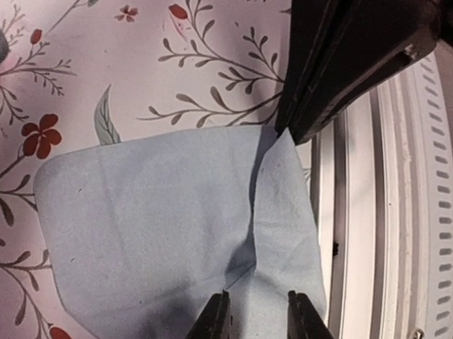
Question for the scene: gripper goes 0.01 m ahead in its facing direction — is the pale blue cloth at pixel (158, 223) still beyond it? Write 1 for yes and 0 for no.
1

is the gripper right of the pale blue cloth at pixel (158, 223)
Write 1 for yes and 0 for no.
1

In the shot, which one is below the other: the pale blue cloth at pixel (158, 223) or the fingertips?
The fingertips appear below the pale blue cloth at pixel (158, 223) in the shot.

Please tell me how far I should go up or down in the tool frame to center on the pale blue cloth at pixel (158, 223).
That's 0.015 m up, gripper frame.

